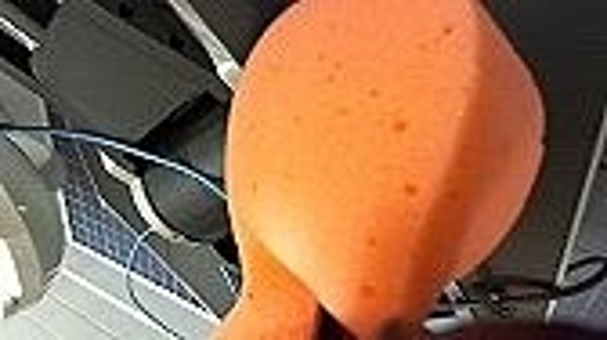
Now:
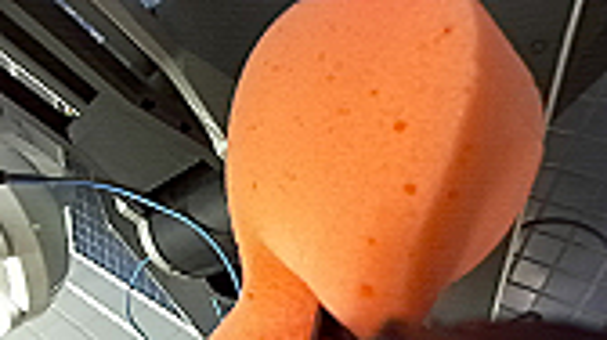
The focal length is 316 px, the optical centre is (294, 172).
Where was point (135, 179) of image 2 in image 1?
[121, 124]
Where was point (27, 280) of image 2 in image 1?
[16, 265]
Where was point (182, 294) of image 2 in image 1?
[188, 267]
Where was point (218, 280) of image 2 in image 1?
[226, 248]
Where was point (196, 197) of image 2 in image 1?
[199, 141]
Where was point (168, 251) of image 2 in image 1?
[168, 214]
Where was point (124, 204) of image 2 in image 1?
[112, 161]
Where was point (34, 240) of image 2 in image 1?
[20, 222]
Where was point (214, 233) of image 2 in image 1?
[223, 185]
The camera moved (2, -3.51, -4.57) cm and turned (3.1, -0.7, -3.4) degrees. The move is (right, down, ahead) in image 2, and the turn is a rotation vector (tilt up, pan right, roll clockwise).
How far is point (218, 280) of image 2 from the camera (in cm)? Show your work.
Match in image 1: (226, 248)
Lens distortion: small
With the camera's turn undone = (226, 248) rotated by (-3.1, 0.7, 3.4) degrees = (224, 262)
Shift in y = 262 - 280 = -18 px
Pixels from centre = 262 - 172 = 90 px
Depth = (focal length × move down - pixels from centre × move ahead) / shift = (316 × (-3.51) - 90 × (-4.57)) / (-18) = (-1109.16 - (-411.3)) / (-18) = -697.86 / (-18) = 38.8 cm
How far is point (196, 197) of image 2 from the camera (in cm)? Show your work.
Match in image 1: (199, 141)
Lens distortion: small
With the camera's turn undone = (199, 141) rotated by (-3.1, 0.7, 3.4) degrees = (205, 153)
Shift in y = 153 - 197 = -44 px
Pixels from centre = 153 - 172 = -19 px
Depth = (focal length × move down - pixels from centre × move ahead) / shift = (316 × (-3.51) - (-19) × (-4.57)) / (-44) = (-1109.16 - 86.83) / (-44) = -1195.99 / (-44) = 27.2 cm
